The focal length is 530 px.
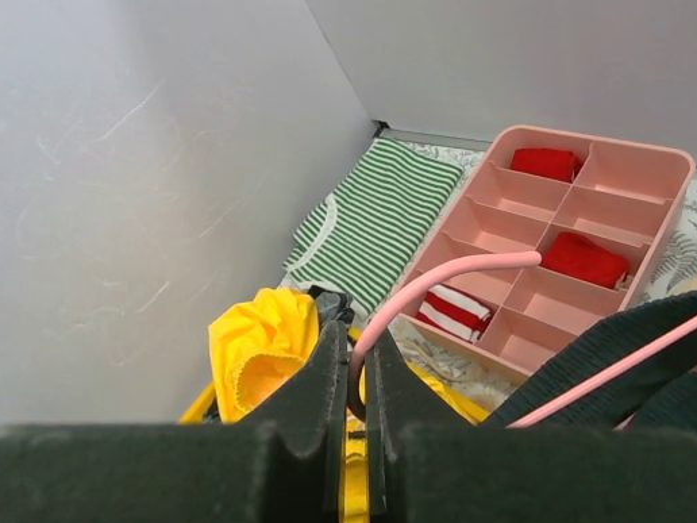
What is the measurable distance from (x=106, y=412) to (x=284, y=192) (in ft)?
1.340

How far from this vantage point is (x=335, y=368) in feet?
0.348

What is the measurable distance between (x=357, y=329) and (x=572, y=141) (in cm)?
36.4

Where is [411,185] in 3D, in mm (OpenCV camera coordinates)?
(97, -116, 817)

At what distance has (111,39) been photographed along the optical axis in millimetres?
599

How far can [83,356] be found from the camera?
66.1 cm

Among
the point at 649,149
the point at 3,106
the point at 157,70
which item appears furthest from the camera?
the point at 157,70

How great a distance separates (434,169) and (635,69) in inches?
11.99

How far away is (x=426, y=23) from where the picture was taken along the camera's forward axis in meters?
0.716

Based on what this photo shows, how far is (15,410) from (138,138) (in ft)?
1.139

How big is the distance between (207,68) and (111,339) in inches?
14.70

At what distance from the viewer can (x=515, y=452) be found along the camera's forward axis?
3.3 cm

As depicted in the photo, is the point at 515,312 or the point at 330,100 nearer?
the point at 515,312

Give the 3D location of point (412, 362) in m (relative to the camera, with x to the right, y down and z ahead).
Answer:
(0.080, 0.126, 0.660)

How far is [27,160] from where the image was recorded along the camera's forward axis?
1.851 ft

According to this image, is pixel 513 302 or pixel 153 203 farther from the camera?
pixel 153 203

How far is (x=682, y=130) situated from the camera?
630mm

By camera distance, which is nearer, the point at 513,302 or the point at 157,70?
the point at 513,302

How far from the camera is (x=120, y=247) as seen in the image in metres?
0.666

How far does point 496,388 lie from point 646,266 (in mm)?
205

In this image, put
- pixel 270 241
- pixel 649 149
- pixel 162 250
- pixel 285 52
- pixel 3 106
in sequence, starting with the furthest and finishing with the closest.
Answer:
pixel 270 241
pixel 285 52
pixel 162 250
pixel 649 149
pixel 3 106

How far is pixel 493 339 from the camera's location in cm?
58.8

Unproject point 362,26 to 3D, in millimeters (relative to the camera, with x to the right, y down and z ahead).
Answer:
(21, -348, 785)
